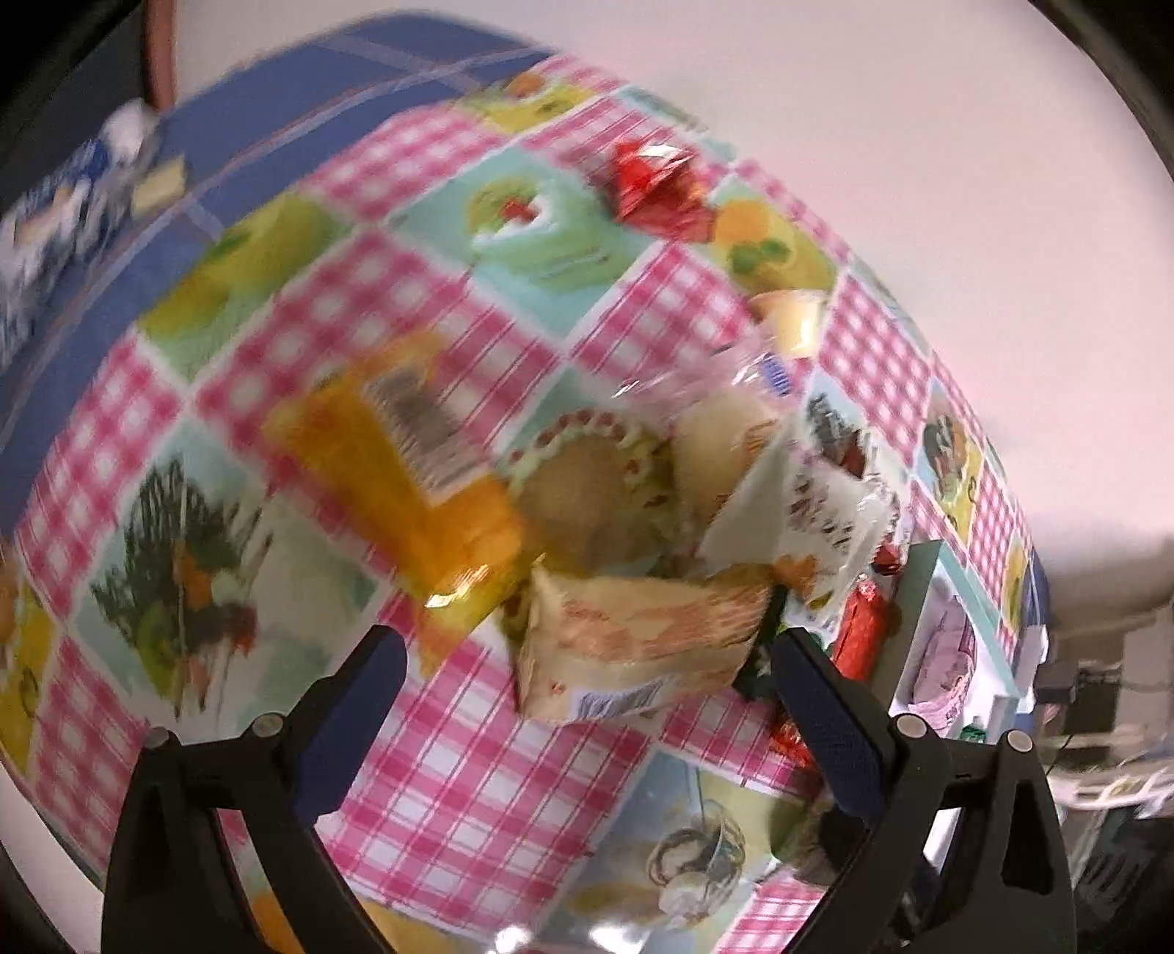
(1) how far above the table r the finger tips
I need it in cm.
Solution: approx. 4.3 cm
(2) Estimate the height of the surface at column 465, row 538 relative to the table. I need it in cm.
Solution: approx. 4.3 cm
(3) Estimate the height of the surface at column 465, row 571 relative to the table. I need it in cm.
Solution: approx. 4.1 cm
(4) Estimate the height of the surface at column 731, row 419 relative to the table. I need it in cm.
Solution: approx. 4.4 cm
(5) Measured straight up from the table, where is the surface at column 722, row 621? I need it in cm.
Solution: approx. 4.4 cm
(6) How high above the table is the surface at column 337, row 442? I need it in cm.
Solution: approx. 3.9 cm
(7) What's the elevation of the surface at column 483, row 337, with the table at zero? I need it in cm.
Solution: approx. 0.0 cm
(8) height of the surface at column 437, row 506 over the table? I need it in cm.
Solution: approx. 4.4 cm
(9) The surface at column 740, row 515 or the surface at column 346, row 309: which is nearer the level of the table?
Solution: the surface at column 346, row 309
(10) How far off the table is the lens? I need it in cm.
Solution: approx. 17.0 cm
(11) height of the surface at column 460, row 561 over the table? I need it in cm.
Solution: approx. 4.2 cm
